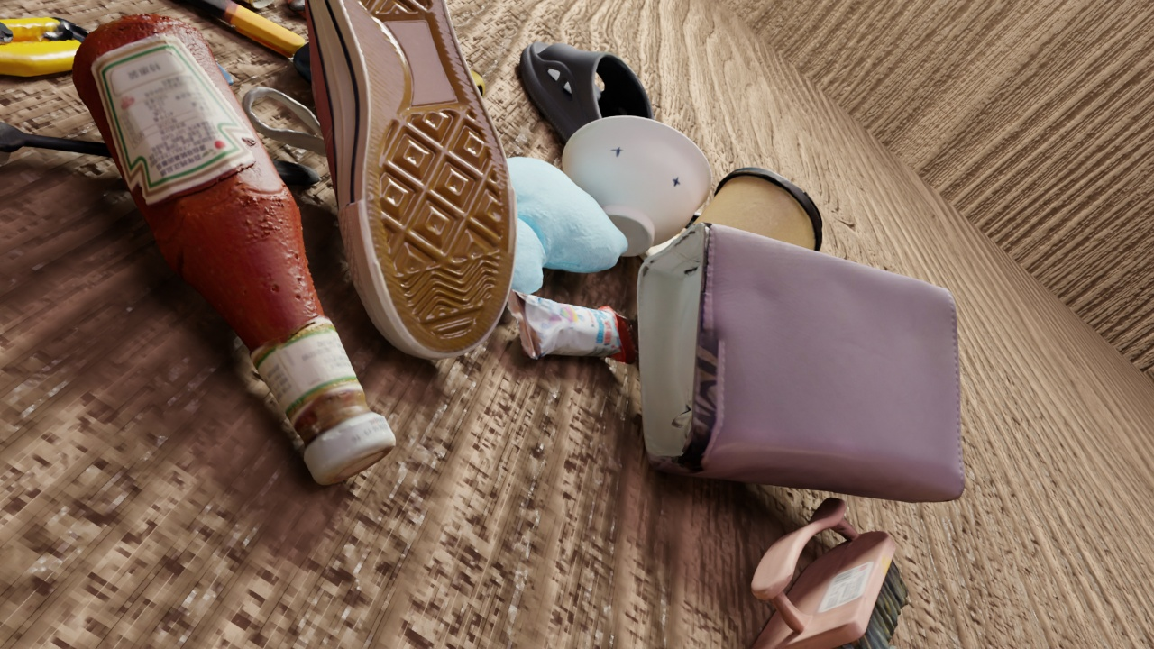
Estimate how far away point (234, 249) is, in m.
0.309
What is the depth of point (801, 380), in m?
0.470
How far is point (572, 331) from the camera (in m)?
0.491
